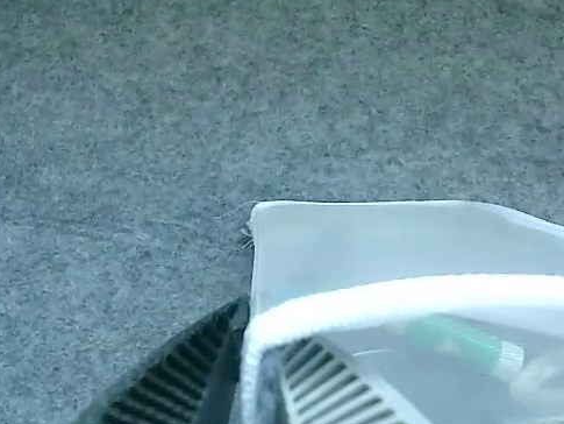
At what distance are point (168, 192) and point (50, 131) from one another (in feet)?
0.252

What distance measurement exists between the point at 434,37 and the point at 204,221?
0.554ft

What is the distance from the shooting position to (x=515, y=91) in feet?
1.000

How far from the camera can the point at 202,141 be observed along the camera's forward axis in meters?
0.298

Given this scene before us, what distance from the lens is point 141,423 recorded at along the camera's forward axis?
0.088m

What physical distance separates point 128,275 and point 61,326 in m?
0.045

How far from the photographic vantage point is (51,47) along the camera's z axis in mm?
307

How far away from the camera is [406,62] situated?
12.11 inches

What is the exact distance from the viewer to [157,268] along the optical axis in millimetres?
284

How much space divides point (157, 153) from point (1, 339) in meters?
0.131

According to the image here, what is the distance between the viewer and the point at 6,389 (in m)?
0.272

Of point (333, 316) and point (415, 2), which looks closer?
point (333, 316)

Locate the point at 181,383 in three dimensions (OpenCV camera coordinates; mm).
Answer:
(-19, 33, 98)

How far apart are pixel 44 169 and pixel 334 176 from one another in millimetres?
162

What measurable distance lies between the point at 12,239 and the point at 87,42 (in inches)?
4.75

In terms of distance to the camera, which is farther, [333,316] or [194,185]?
[194,185]

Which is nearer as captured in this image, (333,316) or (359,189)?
(333,316)

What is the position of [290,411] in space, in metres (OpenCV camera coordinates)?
(0.001, 0.035, 0.092)

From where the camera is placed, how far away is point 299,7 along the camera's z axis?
12.33 inches

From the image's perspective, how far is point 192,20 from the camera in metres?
0.311

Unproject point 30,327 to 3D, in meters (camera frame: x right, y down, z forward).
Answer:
(-0.135, 0.062, 0.278)
